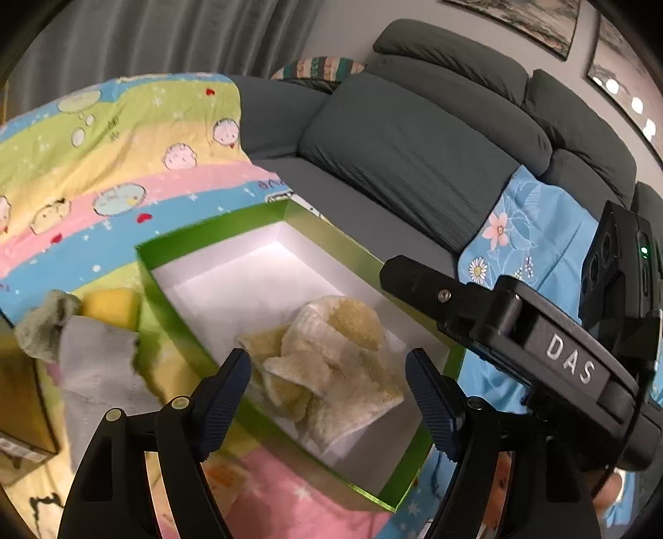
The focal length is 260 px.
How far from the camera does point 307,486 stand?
0.497ft

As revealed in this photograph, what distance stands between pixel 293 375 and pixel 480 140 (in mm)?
726

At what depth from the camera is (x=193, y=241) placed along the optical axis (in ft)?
0.745

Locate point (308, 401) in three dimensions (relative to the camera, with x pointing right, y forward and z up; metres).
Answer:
(-0.015, 0.172, -0.086)

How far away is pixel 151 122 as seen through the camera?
34.0cm

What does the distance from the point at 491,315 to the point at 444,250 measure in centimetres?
57.3

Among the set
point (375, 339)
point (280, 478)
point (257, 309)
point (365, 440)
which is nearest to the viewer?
point (280, 478)

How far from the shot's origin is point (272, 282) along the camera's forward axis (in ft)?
0.977

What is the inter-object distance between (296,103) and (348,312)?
731 millimetres

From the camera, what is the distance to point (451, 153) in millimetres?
536

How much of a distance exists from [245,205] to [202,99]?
311mm

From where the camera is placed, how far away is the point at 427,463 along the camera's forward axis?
0.638 ft

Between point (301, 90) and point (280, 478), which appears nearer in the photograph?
point (280, 478)

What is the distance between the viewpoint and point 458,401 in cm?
7.3

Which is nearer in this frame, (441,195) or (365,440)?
(365,440)

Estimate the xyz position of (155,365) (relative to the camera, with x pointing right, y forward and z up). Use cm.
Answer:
(-15.5, 18.1, -7.2)

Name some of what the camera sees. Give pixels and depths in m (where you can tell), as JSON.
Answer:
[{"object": "cartoon-print blanket", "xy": [124, 137]}, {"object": "green box", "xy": [216, 231], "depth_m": 0.246}]

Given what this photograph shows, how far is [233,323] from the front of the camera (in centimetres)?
24.1
